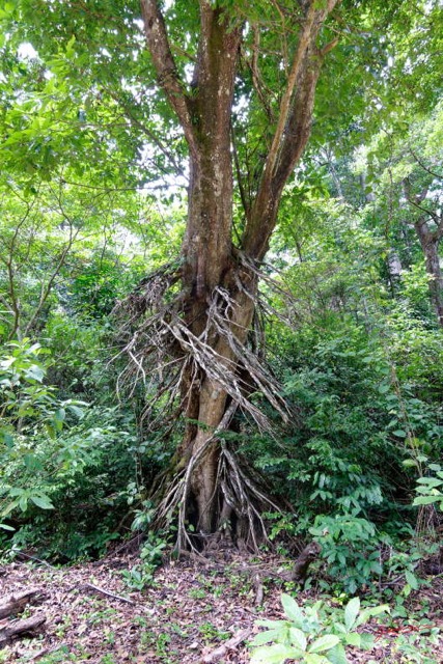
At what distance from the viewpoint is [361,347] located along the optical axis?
3.54 m

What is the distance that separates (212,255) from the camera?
10.6 ft

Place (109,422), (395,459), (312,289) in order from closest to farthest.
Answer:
(395,459), (109,422), (312,289)

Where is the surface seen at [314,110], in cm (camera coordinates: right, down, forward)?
(88, -209, 363)

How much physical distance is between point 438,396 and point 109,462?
9.96 feet

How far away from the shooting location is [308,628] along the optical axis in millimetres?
1083

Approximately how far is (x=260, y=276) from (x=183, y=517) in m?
2.02

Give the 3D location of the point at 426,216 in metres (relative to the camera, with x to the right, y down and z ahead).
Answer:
(5.23, -2.94, 9.78)

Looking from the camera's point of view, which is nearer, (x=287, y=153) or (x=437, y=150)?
(x=287, y=153)

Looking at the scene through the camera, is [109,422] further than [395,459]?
Yes

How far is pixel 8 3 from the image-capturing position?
8.48 ft

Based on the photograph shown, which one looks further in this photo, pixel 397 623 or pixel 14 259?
pixel 14 259

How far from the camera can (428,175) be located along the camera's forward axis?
30.6 ft

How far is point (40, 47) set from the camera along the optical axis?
133 inches

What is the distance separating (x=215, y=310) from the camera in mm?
3129

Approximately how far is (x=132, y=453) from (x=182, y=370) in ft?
3.93

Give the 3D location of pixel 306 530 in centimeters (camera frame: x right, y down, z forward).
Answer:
(63, 148, 285)

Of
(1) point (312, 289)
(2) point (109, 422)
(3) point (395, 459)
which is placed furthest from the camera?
(1) point (312, 289)

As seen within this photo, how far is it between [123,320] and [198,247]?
39.2 inches

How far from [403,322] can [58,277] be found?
5074 mm

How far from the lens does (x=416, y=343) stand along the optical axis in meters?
3.42

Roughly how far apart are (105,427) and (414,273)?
21.6 feet

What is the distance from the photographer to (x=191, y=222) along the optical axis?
3277 mm
